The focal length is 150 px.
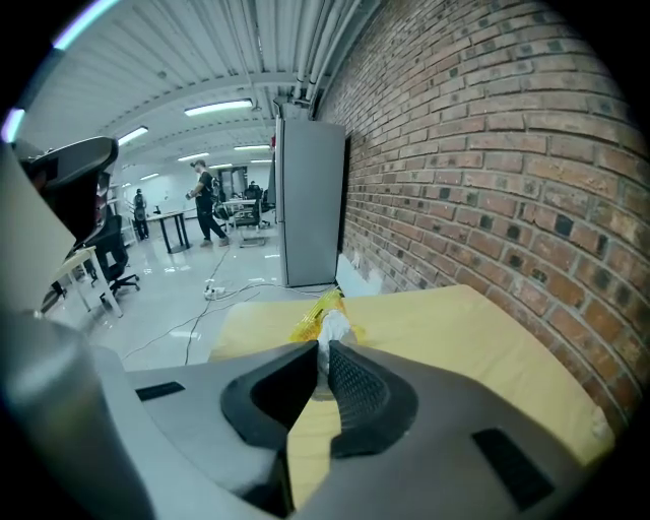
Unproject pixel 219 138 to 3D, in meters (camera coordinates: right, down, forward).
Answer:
(-2.932, -3.581, 3.040)

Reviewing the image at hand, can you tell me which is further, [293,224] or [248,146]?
[248,146]

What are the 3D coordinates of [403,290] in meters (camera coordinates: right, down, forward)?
(0.383, 0.119, 0.691)

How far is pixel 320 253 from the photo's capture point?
146.0 cm

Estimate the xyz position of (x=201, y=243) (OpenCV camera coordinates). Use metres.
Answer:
(-2.614, -0.495, 2.728)

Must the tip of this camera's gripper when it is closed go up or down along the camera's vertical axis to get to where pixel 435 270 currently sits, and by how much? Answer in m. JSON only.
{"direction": "up", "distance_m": 0.037}

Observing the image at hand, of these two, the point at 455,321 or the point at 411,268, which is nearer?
the point at 455,321

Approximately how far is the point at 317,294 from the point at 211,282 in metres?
1.241

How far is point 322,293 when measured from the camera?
59.13 inches

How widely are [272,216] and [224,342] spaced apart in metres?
4.928

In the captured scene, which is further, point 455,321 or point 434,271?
point 434,271

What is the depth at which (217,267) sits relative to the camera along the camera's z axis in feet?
6.140

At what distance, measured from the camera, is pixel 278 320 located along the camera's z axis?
0.239 meters

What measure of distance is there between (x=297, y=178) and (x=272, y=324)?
118.8 cm

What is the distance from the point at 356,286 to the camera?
1196 mm

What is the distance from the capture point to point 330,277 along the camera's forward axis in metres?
1.625

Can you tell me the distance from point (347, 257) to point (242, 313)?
1229mm

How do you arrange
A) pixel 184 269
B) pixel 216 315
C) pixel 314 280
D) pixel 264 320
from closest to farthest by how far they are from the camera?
pixel 264 320, pixel 216 315, pixel 314 280, pixel 184 269

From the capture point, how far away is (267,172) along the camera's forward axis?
13.563ft

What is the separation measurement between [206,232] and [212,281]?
1796 millimetres

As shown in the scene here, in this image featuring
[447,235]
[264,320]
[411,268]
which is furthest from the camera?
[411,268]

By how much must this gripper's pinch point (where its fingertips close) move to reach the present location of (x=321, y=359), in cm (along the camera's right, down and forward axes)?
(0.5, 1.1, -0.9)

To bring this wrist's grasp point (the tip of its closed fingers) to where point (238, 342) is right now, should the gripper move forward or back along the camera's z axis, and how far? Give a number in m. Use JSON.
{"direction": "forward", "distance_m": 0.084}

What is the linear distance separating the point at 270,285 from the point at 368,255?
107.5 cm

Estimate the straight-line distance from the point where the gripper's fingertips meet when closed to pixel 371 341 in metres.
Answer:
0.137

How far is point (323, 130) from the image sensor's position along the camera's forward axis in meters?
0.974

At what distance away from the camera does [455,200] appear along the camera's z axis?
39.0cm
